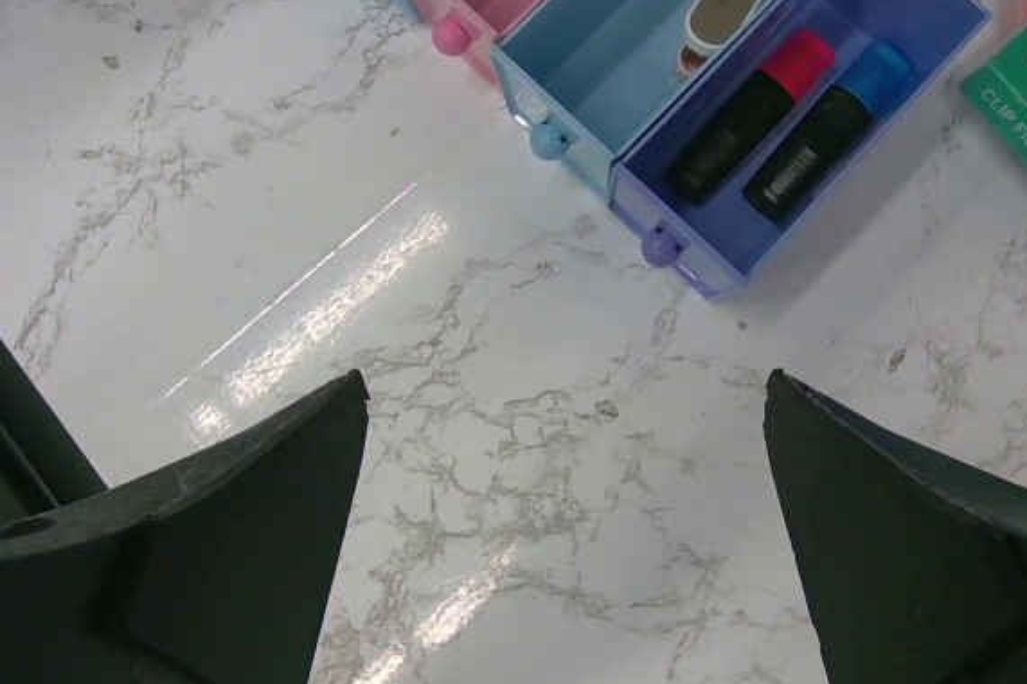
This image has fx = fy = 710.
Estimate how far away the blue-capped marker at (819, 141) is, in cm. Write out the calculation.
True size ≈ 10.8 cm
Edges: (759, 209), (899, 52)
Apparent size = √((899 - 759)² + (209 - 52)²) = 210 px
Distance from the camera = focal length · true size / apparent size = 710 · 10.8 / 210 = 36.5 cm
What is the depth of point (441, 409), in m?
0.365
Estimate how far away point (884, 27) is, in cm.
35.9
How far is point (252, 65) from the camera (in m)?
0.390
